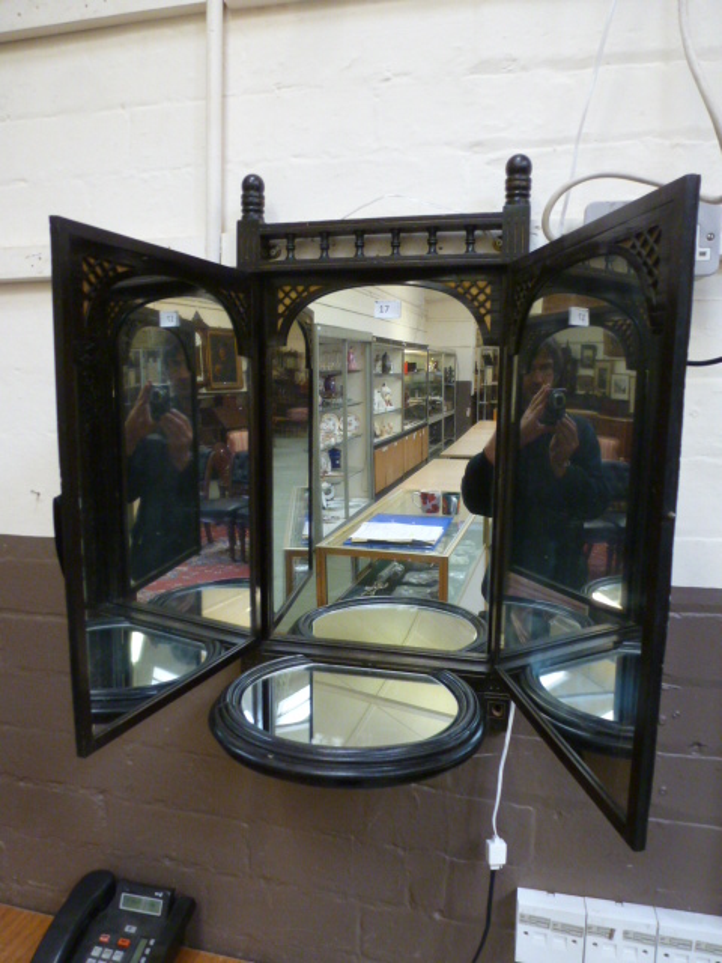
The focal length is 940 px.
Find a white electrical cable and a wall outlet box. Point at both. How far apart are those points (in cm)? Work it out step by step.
White electrical cable: at (501, 768), depth ≈ 114.9 cm
Wall outlet box: at (620, 932), depth ≈ 113.3 cm
Difference across the image ≈ 23.9 cm
Depth difference = 114.9 - 113.3 = 1.6 cm
Distance = √(difference across the image² + depth difference²) = √(23.9² + 1.6²) = 24.0 cm
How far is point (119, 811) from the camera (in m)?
1.318
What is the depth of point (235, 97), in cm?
116.0
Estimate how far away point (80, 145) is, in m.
1.212
